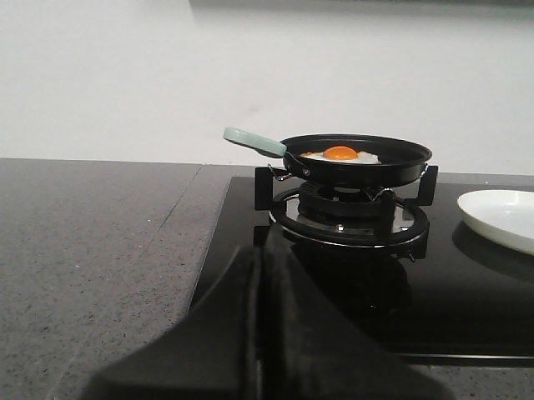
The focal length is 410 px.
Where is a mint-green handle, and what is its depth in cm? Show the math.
Position in the image: (269, 147)
Opposite edges: (223, 132), (284, 152)
Apparent span = √((284 − 223)² + (152 − 132)²) = 64 px
Real span ≈ 6.3 cm
Depth = focal length × real span / apparent span = 410 × 6.3 / 64 = 40.4 cm
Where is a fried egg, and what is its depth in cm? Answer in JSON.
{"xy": [340, 153], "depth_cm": 47.6}
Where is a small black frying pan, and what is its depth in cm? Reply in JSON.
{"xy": [395, 153], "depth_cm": 49.8}
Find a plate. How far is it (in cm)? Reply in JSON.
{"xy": [499, 216], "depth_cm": 50.6}
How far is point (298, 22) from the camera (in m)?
0.685
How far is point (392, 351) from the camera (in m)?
0.260
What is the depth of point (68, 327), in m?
0.281
